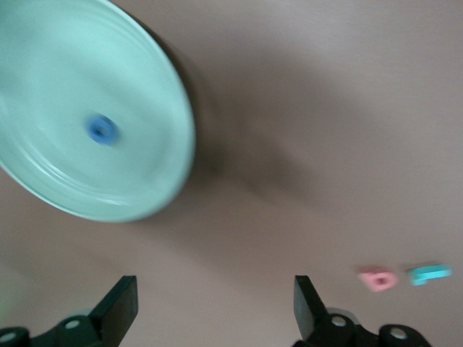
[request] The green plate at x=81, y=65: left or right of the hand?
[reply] left
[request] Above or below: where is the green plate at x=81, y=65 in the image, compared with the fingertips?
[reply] above
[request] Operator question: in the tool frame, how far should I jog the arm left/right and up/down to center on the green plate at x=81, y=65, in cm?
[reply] left: 11.6; up: 14.8
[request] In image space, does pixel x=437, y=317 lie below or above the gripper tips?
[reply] below
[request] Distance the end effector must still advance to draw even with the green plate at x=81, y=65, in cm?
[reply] 7.9
